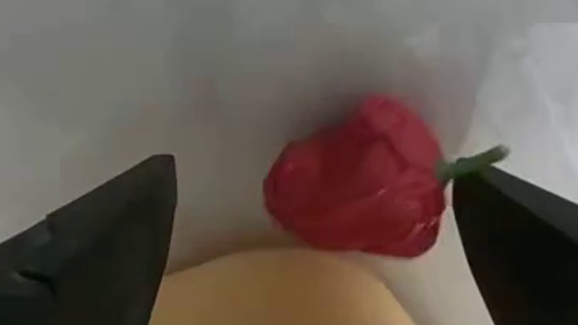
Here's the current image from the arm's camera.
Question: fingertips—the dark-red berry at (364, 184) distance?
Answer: 1.1 cm

